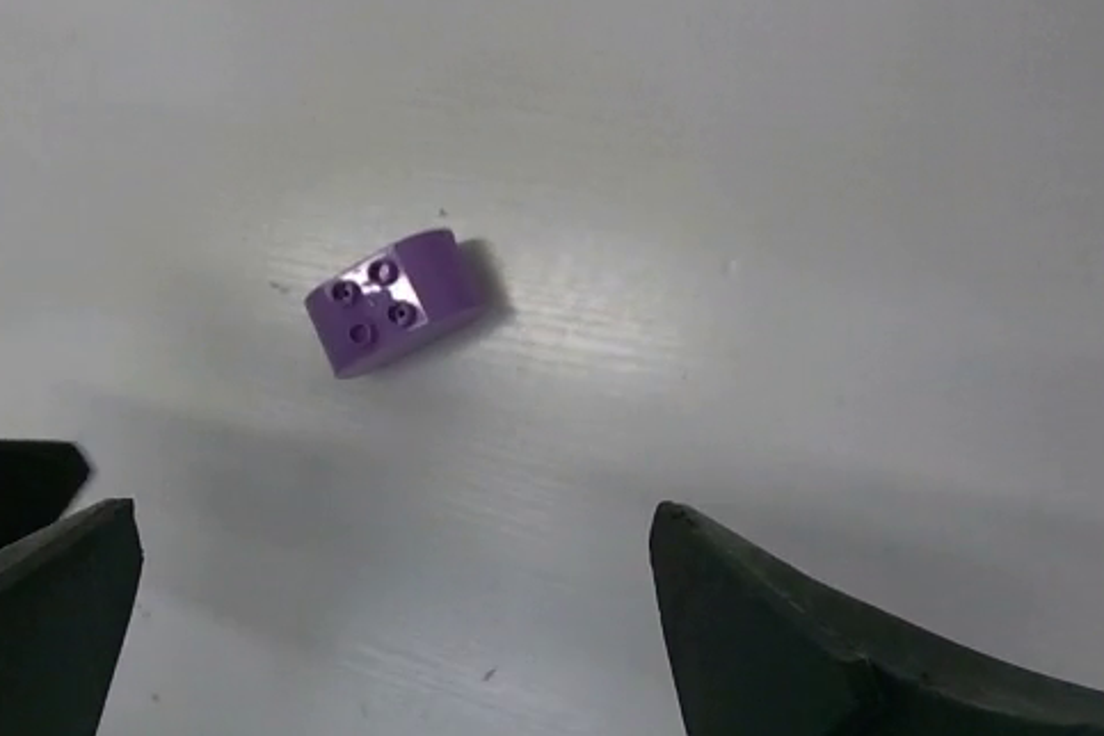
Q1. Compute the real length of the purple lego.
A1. About 6.0 cm

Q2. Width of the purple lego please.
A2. About 3.5 cm

